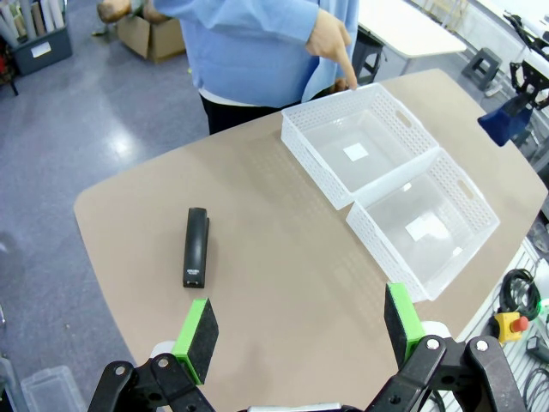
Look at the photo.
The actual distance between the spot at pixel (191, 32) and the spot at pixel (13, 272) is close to one hundred forty-nine centimetres.
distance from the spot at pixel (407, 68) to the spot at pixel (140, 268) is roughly one hundred sixteen centimetres
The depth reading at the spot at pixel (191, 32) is fifty-three centimetres.
